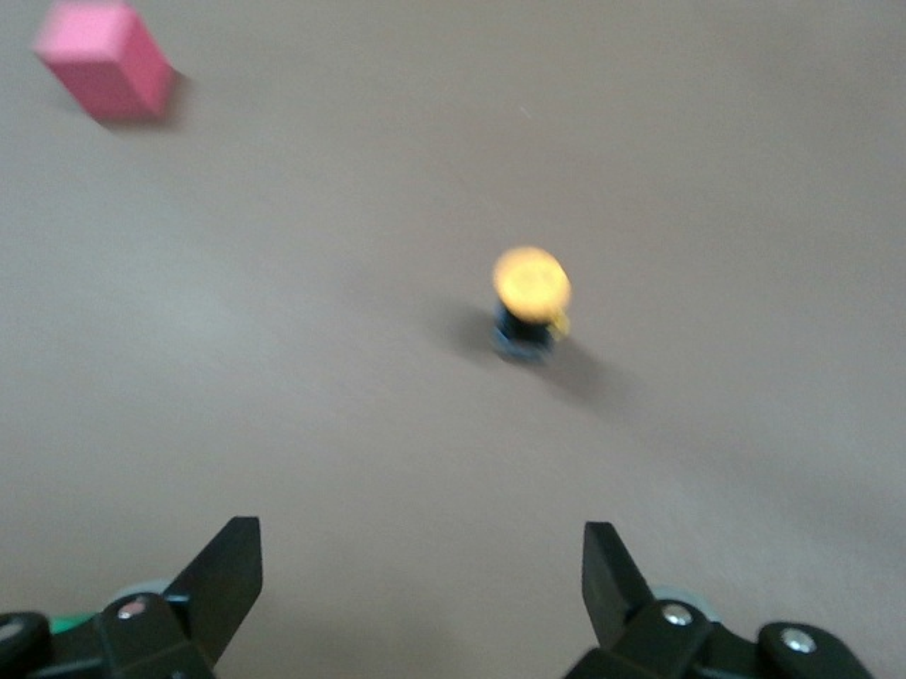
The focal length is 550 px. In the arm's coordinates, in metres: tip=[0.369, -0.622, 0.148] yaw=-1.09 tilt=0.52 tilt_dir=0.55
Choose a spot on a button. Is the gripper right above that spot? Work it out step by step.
Button: at (531, 290)
Spot straight below the gripper: (453, 572)
Gap right in the picture ≈ 0.047 m
Gap up in the picture ≈ 0.127 m
Picture right, in the arm's axes = (cos(yaw), sin(yaw)) = (cos(-1.09), sin(-1.09)) = (0.462, -0.887)
Picture up, in the arm's axes = (-sin(yaw), cos(yaw)) = (0.887, 0.462)
Move = gap right × picture right + gap up × picture up = 0.047 × (0.462, -0.887) + 0.127 × (0.887, 0.462) = (0.134, 0.017) m
New position = tip + move = (0.369, -0.622) + (0.134, 0.017) = (0.503, -0.605) m
Distance to move = √(0.134² + 0.017²) = 0.135 m
Lined up (within 0.02 m)? 0.135 ≥ 0.02, so no
